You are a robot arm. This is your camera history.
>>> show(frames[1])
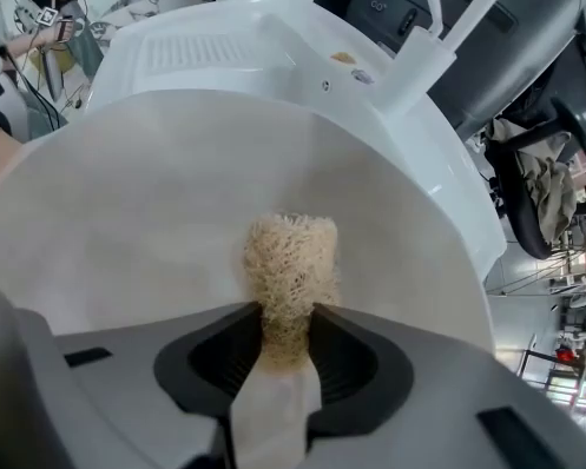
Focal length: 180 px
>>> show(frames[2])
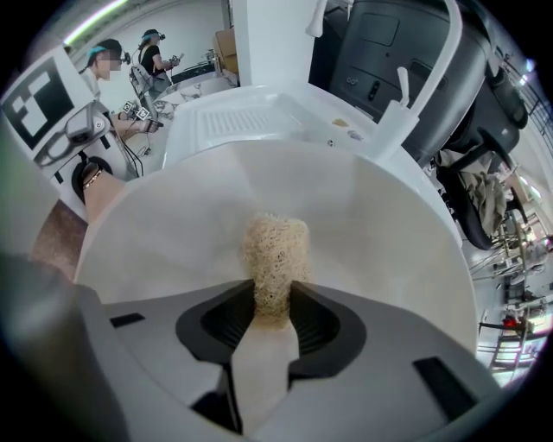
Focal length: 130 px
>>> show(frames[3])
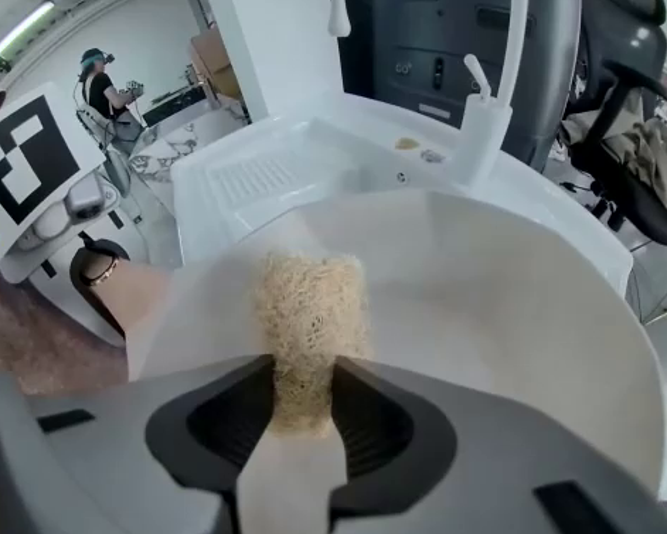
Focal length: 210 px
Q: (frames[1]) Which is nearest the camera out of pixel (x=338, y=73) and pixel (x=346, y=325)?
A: Pixel (x=346, y=325), I think.
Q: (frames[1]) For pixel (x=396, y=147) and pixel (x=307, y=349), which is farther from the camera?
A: Pixel (x=396, y=147).
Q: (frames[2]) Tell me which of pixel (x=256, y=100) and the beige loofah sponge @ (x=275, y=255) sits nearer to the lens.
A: The beige loofah sponge @ (x=275, y=255) is in front.
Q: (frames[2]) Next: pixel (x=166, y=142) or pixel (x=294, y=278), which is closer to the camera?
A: Pixel (x=294, y=278), by the look of it.
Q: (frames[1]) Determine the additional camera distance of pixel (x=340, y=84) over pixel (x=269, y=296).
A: 11.5cm more distance.
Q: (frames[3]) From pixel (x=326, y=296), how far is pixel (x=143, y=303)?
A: Just about 11.6cm.
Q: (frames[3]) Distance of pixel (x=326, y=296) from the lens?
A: 9.9cm, roughly.
